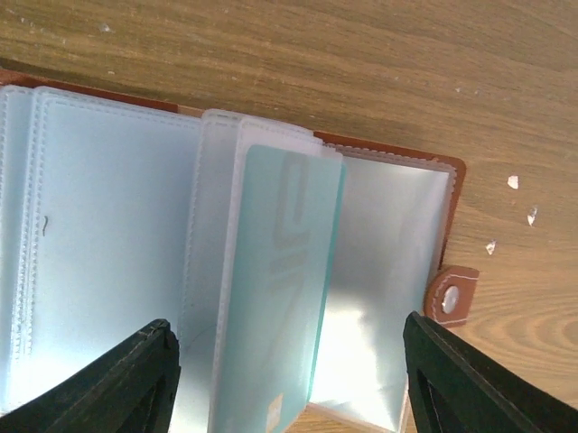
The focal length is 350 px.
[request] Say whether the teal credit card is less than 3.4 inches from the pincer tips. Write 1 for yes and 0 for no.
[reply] 1
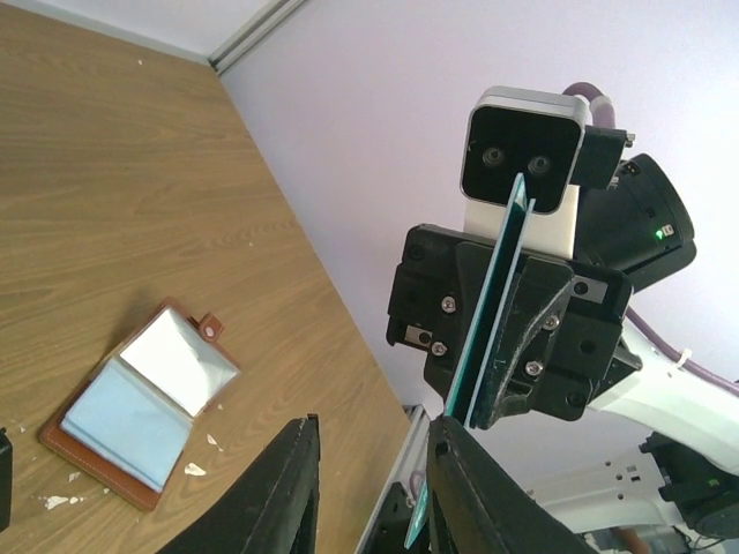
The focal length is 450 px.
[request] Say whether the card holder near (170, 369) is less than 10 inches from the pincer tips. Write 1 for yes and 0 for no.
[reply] 0
